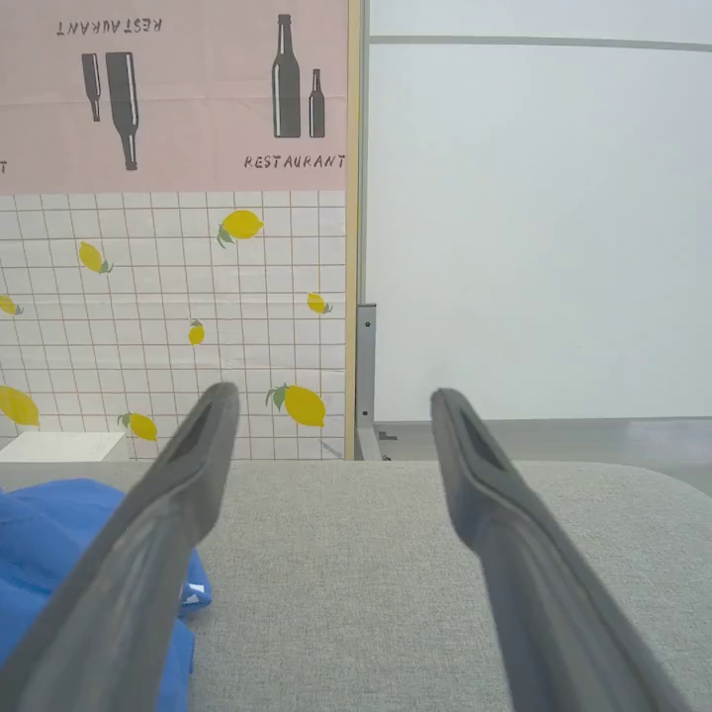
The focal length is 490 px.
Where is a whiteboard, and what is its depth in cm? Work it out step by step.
Position in the image: (626, 196)
Edge pixels: (638, 417), (641, 50)
Size in the image = √((641 - 638)² + (417 - 50)²) = 367 px
Real size ≈ 77.3 cm
Depth = focal length × real size / size in the image = 490 × 77.3 / 367 = 103.2 cm
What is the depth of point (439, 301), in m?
1.07
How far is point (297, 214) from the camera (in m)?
0.86
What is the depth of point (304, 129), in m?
0.82
